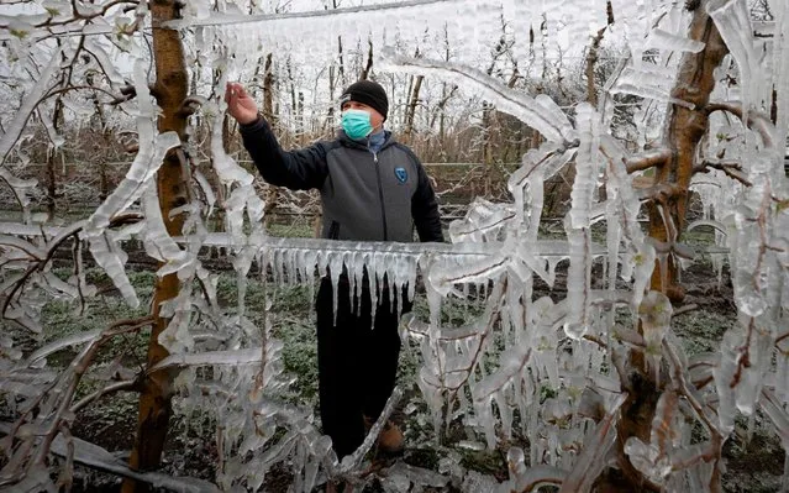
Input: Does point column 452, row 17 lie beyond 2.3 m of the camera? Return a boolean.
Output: False
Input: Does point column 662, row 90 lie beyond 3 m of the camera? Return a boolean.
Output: False
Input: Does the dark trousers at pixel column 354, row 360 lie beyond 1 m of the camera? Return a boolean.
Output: True
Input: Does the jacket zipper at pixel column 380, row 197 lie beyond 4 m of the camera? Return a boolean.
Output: False
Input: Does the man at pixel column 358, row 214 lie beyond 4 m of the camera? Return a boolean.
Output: False
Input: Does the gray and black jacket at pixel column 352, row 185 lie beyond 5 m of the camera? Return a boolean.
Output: False
